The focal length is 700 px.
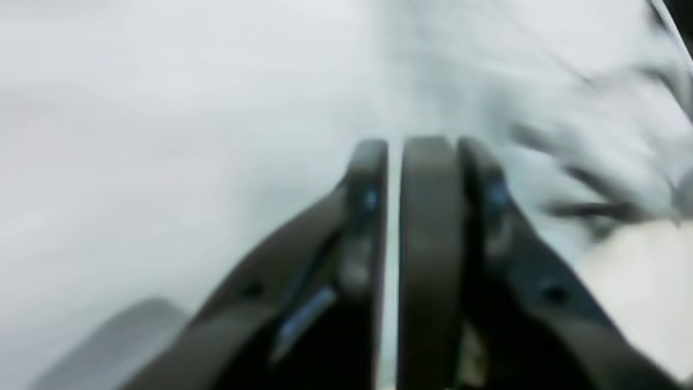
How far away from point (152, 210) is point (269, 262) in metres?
0.095

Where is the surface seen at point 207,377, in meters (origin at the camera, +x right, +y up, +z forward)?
(-0.014, -0.019, 0.072)

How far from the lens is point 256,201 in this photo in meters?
0.190

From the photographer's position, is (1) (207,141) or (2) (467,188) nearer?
(2) (467,188)

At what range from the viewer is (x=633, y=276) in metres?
0.264

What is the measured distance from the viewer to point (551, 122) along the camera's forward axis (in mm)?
244

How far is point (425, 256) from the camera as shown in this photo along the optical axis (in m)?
0.094

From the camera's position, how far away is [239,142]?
7.48 inches

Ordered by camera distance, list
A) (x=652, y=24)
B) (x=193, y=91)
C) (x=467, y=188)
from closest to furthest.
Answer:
(x=467, y=188), (x=193, y=91), (x=652, y=24)

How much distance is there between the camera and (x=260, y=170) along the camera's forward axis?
0.629ft

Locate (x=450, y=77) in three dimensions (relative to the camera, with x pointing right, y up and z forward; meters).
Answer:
(0.035, 0.038, 0.227)

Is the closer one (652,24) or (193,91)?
(193,91)

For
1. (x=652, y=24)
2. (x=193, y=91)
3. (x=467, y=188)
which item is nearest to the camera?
(x=467, y=188)

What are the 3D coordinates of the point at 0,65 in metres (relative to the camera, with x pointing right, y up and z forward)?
(-0.077, 0.029, 0.167)

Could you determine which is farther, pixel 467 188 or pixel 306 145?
pixel 306 145

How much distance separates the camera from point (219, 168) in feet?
0.612

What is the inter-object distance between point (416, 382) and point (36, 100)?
118 millimetres

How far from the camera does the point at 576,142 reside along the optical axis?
0.245 meters

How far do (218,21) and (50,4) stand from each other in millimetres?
40

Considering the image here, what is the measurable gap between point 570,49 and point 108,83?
0.162 m

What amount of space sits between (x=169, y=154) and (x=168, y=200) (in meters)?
0.012

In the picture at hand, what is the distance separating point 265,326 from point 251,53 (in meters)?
0.128

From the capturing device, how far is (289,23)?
201 mm
